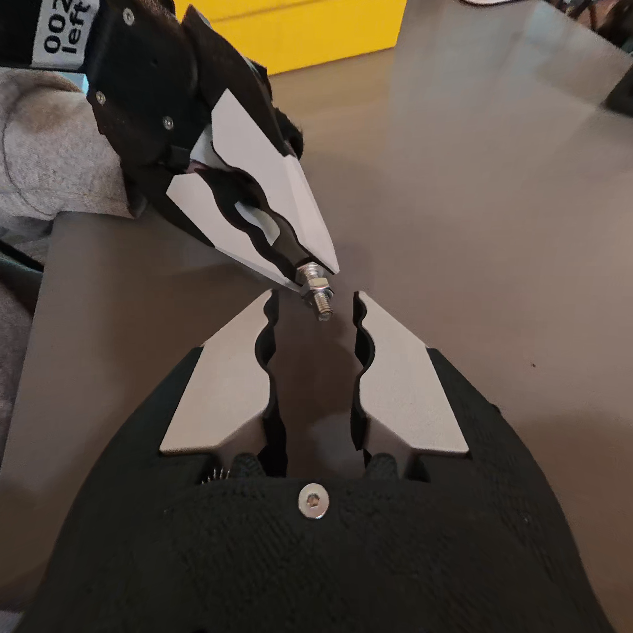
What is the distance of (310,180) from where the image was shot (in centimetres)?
22.4

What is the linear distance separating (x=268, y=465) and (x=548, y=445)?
143 mm

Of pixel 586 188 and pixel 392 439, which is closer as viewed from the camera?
pixel 392 439

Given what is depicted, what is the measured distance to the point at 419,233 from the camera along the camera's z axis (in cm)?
19.6

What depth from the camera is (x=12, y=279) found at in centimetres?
23.4

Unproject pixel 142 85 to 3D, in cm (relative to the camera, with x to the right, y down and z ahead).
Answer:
(-8.6, -11.4, 13.1)

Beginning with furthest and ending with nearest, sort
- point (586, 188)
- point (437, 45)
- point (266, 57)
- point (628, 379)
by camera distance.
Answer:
1. point (437, 45)
2. point (266, 57)
3. point (586, 188)
4. point (628, 379)

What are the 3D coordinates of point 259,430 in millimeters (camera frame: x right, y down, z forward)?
(-15, 30, 70)

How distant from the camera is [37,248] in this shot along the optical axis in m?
1.107

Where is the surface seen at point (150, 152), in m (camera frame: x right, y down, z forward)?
(-0.090, -0.089, 0.144)

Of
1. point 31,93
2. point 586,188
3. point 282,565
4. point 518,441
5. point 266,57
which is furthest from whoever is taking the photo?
point 266,57

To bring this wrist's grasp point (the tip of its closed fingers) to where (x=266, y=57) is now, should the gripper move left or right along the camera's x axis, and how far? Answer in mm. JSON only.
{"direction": "left", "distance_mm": 52}

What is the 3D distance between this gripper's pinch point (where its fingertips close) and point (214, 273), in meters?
0.083

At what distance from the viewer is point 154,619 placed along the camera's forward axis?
0.124ft

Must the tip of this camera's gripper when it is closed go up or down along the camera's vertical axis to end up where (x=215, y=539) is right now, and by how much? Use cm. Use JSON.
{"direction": "down", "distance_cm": 5.1}

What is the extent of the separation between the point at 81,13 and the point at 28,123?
0.367 ft

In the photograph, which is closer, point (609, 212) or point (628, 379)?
point (628, 379)

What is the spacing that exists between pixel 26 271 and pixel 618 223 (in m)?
0.509

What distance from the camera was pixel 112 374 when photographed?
16.1cm

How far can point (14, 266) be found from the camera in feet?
0.828

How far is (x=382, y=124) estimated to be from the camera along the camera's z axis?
9.91 inches

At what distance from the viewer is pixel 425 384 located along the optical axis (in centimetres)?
7.9

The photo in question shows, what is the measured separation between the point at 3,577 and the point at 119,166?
0.238 metres

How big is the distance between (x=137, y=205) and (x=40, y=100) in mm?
78

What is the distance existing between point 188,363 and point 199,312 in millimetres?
97

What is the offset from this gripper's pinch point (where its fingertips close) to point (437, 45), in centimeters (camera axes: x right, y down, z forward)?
(14.0, -30.0, 15.4)
